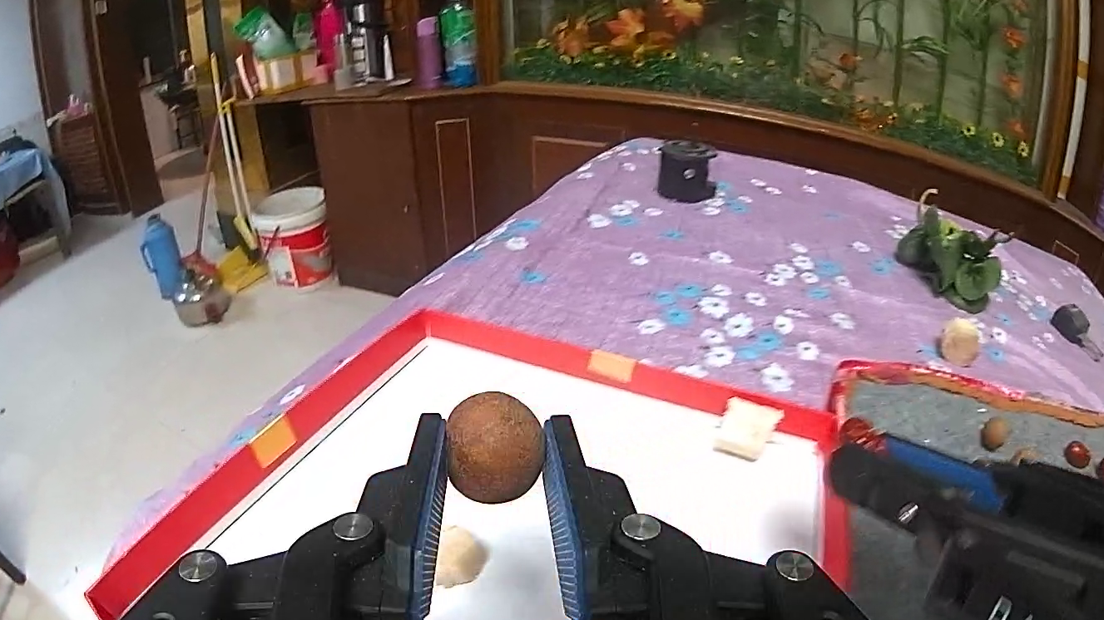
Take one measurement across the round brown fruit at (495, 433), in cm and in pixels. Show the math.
True size ≈ 2.5 cm
Edge pixels: (495, 391), (495, 503)
Apparent size = 503 - 391 = 112 px
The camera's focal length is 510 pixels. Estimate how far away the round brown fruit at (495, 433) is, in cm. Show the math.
Distance from the camera = focal length × true size / apparent size = 510 × 2.5 / 112 = 11.4 cm
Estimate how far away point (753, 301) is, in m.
0.372
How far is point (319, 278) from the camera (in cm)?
192.4
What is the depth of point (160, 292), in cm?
184.7
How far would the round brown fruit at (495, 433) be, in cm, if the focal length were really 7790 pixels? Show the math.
Distance from the camera = focal length × true size / apparent size = 7790 × 2.5 / 112 = 173.9 cm
